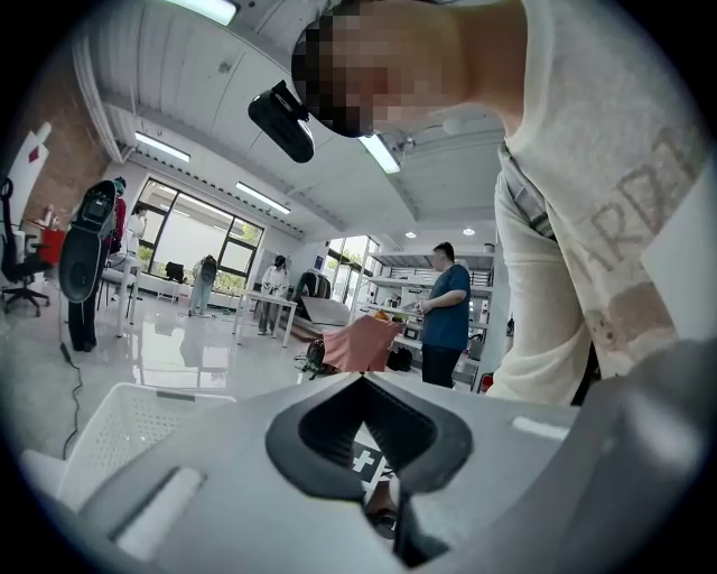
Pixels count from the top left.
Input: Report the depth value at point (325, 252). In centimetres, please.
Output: About 594.8 centimetres.
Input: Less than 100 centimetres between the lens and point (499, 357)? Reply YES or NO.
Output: NO.
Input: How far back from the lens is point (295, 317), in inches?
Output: About 173.7 inches.
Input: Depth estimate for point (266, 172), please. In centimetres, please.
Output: About 248.8 centimetres.
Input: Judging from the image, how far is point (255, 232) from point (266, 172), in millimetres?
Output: About 2373 millimetres.
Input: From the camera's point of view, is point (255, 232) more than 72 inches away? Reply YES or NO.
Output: YES.
